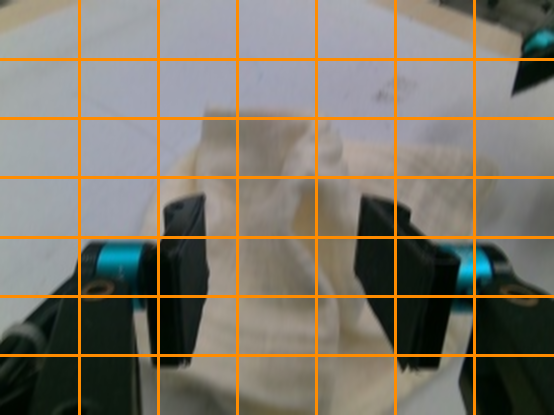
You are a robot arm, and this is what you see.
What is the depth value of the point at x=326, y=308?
approx. 16.6 centimeters
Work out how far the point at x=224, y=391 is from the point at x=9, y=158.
approx. 19.5 centimeters
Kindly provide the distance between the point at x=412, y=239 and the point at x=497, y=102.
approx. 32.9 centimeters
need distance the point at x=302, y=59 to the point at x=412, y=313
approx. 31.0 centimeters
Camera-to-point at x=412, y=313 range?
approx. 7.6 centimeters
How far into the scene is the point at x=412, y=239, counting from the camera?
approx. 8.1 centimeters
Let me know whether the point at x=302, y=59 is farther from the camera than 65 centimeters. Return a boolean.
false
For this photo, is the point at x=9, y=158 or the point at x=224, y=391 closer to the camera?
the point at x=224, y=391
